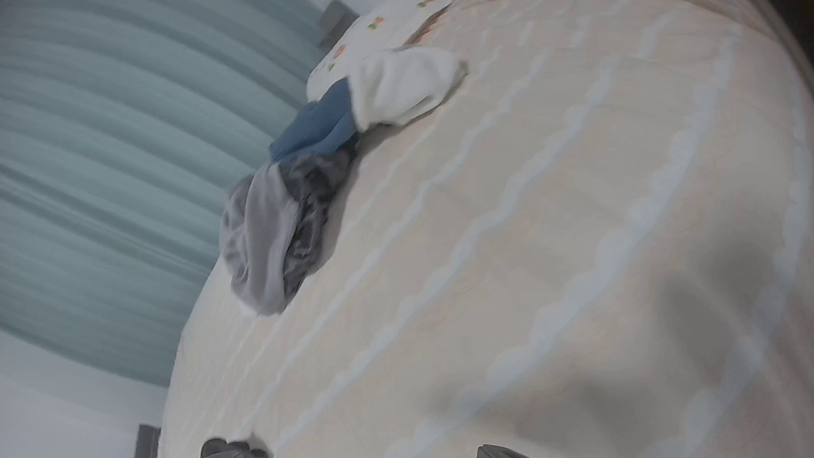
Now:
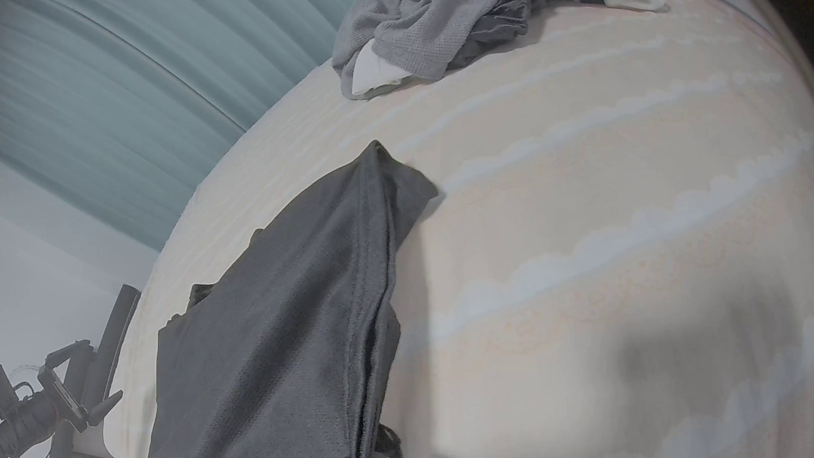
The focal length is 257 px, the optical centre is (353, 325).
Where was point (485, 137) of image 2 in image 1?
[291, 405]
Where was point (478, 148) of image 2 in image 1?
[288, 415]
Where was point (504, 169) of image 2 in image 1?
[294, 438]
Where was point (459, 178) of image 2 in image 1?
[281, 440]
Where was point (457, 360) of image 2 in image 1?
out of view
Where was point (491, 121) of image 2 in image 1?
[294, 387]
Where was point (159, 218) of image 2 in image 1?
[157, 359]
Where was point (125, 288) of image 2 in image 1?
[143, 427]
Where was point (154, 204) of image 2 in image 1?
[148, 349]
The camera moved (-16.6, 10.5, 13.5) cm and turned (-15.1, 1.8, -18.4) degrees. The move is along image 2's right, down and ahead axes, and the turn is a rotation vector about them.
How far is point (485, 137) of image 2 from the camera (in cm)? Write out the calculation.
Same point in image 1: (291, 405)
Lens distortion: too large to triangulate
Depth by eye ≈ 12.7 cm
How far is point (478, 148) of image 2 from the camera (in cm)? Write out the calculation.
Same point in image 1: (288, 415)
Lens distortion: too large to triangulate
Depth by eye ≈ 12.8 cm
